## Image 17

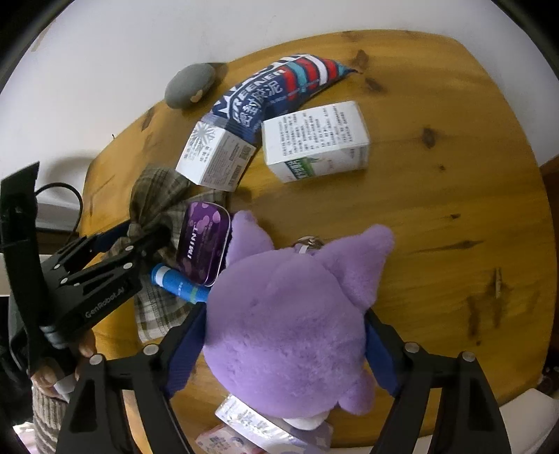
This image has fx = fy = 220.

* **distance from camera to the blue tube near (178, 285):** 149 mm
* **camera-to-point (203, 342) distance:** 96 mm
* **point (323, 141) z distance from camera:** 117 mm
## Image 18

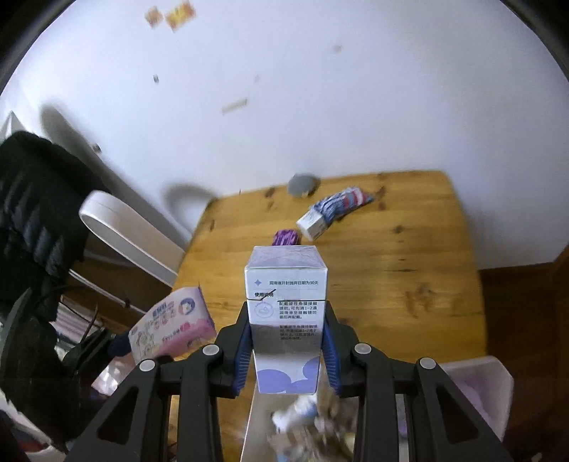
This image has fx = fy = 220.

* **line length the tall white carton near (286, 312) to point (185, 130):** 563 mm
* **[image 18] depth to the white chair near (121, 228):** 423 mm
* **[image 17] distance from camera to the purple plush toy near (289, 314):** 85 mm
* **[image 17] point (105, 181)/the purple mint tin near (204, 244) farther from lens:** Point (105, 181)
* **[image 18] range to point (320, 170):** 513 mm
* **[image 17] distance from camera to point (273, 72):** 132 mm
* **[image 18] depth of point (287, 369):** 106 mm
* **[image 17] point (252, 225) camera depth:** 129 mm
